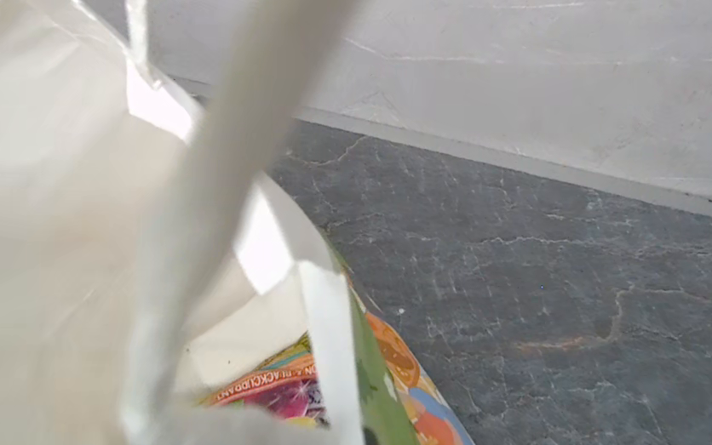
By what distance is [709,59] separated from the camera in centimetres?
45.6

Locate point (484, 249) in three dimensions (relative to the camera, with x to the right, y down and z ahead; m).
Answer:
(0.099, 0.017, 0.460)

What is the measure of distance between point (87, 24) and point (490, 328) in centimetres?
34.3

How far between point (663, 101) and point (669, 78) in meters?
0.023

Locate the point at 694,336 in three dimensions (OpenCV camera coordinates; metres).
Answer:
(0.249, 0.075, 0.444)

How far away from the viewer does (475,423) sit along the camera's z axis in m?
0.380

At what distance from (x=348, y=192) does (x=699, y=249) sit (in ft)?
0.989

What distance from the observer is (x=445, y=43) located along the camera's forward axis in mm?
479

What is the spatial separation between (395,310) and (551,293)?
4.86 inches

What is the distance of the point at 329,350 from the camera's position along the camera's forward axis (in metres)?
0.096

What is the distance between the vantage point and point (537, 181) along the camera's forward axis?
1.686 feet

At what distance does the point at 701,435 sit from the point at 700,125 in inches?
9.62

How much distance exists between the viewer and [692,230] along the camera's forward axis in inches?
20.00

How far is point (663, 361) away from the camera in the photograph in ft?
1.406

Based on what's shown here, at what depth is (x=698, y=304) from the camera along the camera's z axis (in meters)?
0.463

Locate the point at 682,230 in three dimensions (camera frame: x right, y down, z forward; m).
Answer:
(0.282, 0.003, 0.506)

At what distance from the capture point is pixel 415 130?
54.1cm
